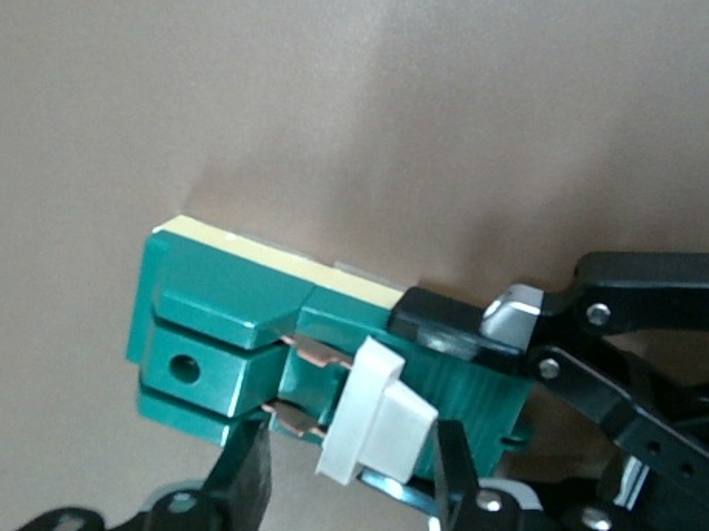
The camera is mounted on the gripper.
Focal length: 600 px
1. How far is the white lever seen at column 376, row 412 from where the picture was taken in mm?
Relative to the camera, the white lever seen at column 376, row 412 sits at a depth of 158 mm.
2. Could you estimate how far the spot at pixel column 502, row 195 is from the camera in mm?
The spot at pixel column 502, row 195 lies at roughly 173 mm from the camera.
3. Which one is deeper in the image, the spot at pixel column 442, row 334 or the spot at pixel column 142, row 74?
Of the spot at pixel column 142, row 74 and the spot at pixel column 442, row 334, the one farther from the camera is the spot at pixel column 142, row 74.
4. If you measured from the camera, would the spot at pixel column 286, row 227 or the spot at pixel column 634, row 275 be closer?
Of the spot at pixel column 286, row 227 and the spot at pixel column 634, row 275, nearest the camera position is the spot at pixel column 634, row 275.
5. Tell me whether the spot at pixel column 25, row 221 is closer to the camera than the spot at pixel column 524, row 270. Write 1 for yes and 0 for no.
0
